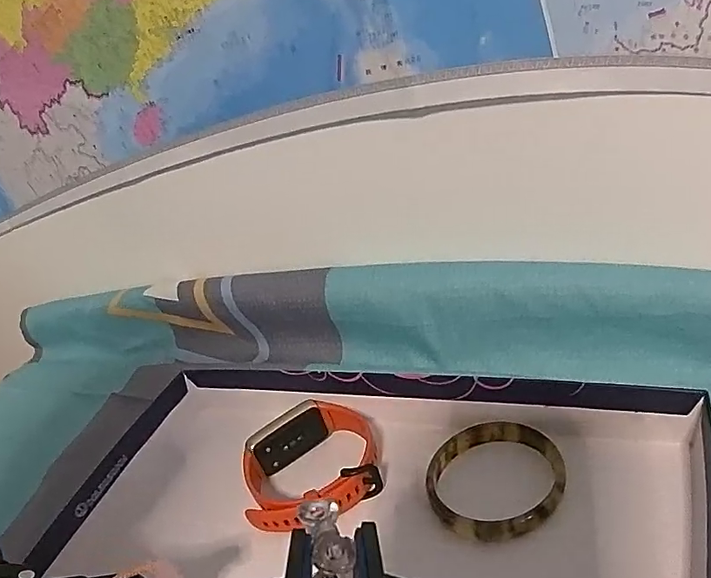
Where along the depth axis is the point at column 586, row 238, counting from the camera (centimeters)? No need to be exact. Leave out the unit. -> 28
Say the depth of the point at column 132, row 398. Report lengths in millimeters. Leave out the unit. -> 369
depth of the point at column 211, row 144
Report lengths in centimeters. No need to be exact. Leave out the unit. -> 35
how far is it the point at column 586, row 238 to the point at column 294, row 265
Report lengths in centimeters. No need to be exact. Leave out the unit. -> 20
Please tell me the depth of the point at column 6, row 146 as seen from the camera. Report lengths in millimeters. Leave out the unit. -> 446
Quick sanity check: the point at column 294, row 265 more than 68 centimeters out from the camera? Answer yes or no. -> no
